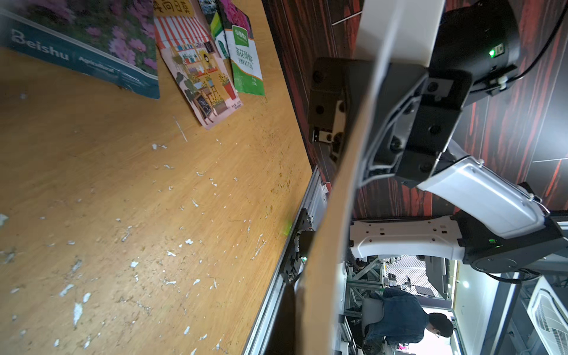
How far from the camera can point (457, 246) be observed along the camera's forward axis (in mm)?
369

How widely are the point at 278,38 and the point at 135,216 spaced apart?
0.558m

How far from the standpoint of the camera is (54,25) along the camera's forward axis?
159mm

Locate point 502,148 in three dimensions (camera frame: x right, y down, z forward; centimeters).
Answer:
(56.6, -7.7, 52.9)

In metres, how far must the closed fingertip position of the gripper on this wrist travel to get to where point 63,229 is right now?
0.190

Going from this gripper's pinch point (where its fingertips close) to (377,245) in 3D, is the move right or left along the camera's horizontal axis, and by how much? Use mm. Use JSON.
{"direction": "right", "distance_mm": 184}

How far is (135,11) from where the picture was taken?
0.706 feet

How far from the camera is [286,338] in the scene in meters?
0.063

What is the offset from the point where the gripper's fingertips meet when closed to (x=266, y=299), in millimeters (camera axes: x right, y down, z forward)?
(-47, 171, 296)

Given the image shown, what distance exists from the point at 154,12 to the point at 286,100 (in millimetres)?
395

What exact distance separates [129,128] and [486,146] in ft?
2.533

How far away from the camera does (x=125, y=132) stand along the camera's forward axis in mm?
203

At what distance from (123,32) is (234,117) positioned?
0.179 metres

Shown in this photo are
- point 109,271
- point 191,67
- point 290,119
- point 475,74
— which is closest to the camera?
point 475,74

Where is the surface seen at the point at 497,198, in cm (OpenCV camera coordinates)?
(29.4, 2.5, 28.1)

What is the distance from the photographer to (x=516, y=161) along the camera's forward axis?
21.16 inches

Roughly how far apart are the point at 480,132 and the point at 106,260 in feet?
2.525

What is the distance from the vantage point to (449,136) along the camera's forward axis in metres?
0.138

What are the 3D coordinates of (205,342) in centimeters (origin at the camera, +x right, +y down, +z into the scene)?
(-11.2, 20.2, 26.3)

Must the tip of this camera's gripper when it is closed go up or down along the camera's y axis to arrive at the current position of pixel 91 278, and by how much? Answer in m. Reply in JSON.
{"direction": "down", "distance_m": 0.028}

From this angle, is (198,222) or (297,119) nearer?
(198,222)

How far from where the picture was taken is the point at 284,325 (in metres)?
0.067

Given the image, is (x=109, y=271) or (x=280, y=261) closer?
(x=109, y=271)

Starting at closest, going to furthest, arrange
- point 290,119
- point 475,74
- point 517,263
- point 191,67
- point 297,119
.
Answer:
point 475,74
point 191,67
point 517,263
point 290,119
point 297,119

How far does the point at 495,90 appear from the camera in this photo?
17.4 centimetres

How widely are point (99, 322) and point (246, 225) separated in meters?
0.215

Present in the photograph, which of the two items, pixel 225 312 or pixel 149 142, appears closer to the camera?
pixel 149 142
